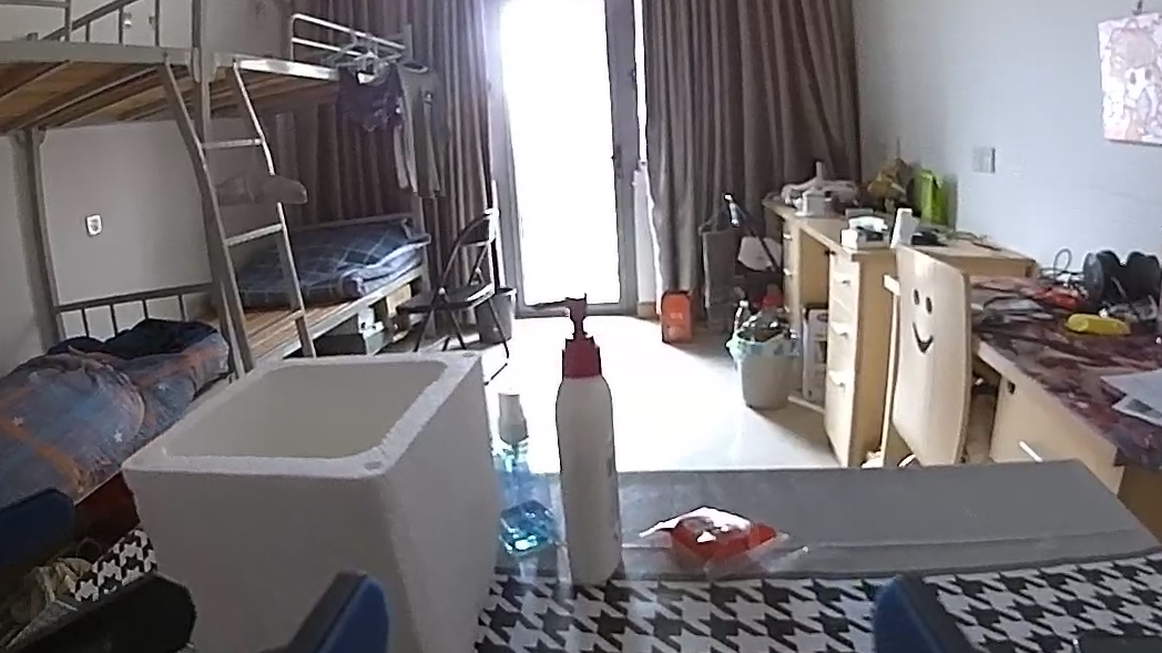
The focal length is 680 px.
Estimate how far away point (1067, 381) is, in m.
0.762
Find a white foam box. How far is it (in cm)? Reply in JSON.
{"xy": [304, 473], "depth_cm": 27.4}
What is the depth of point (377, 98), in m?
2.654
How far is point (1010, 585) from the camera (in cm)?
40.6
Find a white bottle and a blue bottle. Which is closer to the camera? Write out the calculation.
White bottle: pixel (581, 408), depth ≈ 41.5 cm
Blue bottle: pixel (526, 519), depth ≈ 47.9 cm
Depths: 41.5 < 47.9
Answer: white bottle
